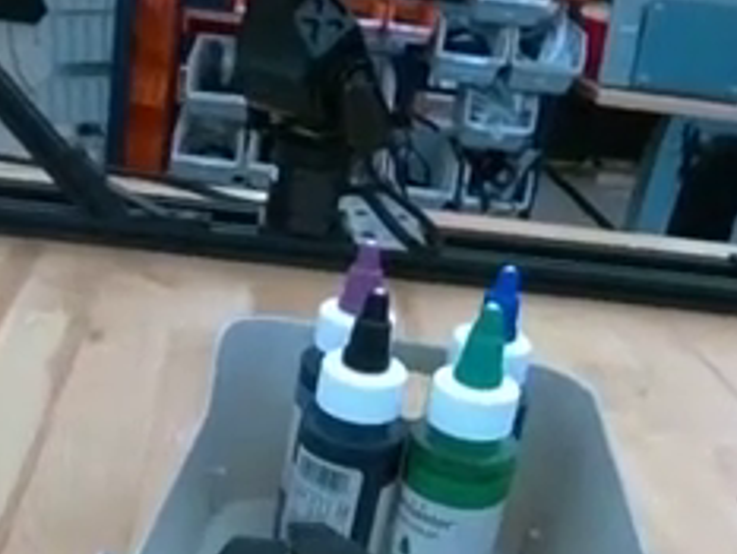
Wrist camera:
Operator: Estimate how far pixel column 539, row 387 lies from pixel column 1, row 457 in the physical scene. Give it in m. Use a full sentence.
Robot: The actual distance between pixel column 1, row 457 and pixel column 539, row 387 is close to 0.223m.
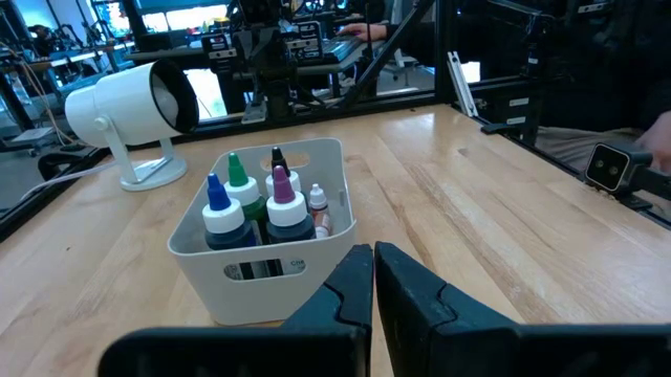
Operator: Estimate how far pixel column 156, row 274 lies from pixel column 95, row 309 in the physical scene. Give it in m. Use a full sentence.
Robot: The actual distance between pixel column 95, row 309 and pixel column 156, row 274 is close to 0.057m.
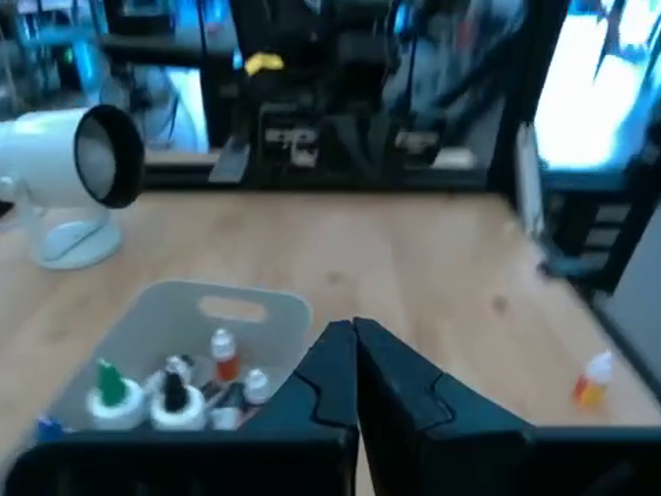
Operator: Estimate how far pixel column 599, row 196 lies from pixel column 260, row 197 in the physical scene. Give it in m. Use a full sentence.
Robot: The actual distance between pixel column 260, row 197 and pixel column 599, row 196 is close to 0.525m.
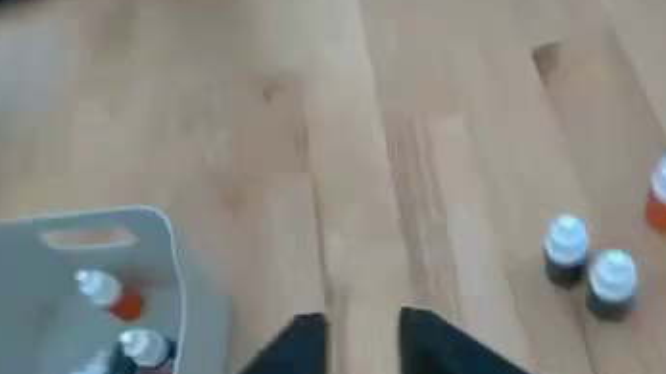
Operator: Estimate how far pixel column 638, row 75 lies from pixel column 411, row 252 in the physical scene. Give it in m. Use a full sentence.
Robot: The actual distance between pixel column 411, row 252 and pixel column 638, row 75 is close to 0.161m.
